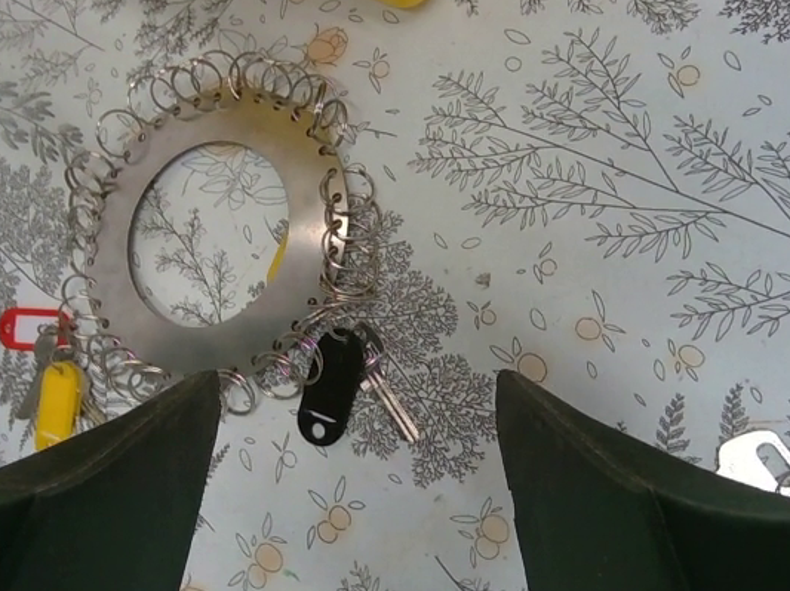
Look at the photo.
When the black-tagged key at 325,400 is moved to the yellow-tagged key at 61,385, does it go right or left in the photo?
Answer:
left
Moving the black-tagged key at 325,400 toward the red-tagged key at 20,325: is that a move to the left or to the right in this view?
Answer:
left
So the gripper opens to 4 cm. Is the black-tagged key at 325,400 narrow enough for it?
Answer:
yes
